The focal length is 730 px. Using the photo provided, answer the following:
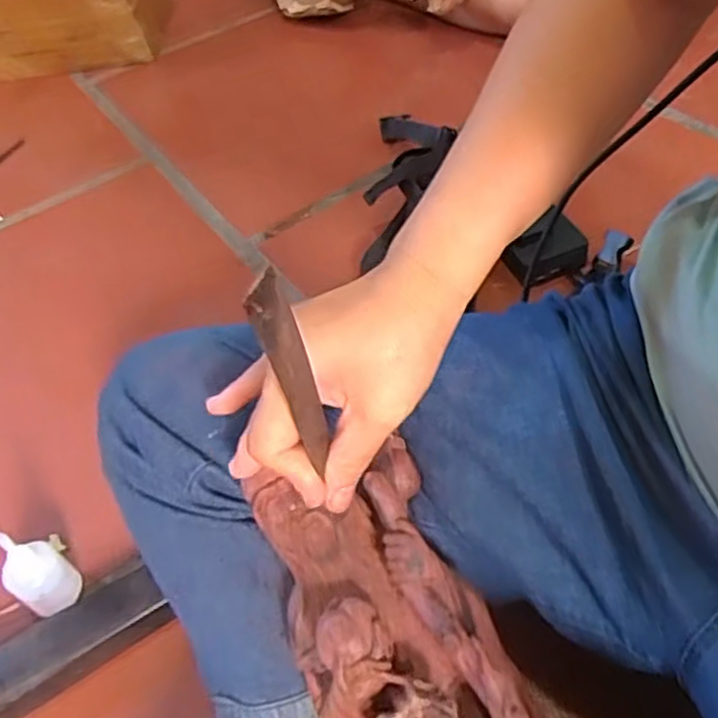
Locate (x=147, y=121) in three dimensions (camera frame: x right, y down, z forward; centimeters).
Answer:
(-28.7, -32.7, 100.5)

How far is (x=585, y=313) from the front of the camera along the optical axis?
0.424 metres

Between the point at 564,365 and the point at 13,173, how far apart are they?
2.637ft

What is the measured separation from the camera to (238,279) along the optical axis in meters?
0.769

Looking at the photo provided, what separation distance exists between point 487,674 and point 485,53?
2.826 ft

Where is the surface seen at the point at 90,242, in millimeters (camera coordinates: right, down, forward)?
(-297, -134, 843)

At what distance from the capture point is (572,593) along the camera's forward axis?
1.236 ft

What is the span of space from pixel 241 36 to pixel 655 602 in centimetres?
106.1

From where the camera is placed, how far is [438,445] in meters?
0.410

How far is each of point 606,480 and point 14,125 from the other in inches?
37.50

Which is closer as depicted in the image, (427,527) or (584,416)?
(584,416)

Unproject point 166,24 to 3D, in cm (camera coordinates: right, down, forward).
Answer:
(-30.0, -52.7, 113.1)

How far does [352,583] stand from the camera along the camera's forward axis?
0.379 meters

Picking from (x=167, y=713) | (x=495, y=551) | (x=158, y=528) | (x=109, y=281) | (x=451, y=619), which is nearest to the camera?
(x=451, y=619)

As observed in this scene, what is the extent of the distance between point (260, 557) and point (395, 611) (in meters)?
0.087

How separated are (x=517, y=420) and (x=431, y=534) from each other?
0.083 m

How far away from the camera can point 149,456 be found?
43.1cm

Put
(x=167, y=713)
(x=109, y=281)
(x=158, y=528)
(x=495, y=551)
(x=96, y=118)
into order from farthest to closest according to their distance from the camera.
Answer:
(x=96, y=118) → (x=109, y=281) → (x=167, y=713) → (x=158, y=528) → (x=495, y=551)

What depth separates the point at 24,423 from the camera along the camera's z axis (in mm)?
698

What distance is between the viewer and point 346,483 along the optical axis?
0.349m

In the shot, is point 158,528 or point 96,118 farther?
point 96,118

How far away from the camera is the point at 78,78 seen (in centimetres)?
109.7

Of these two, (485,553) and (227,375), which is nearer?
(485,553)
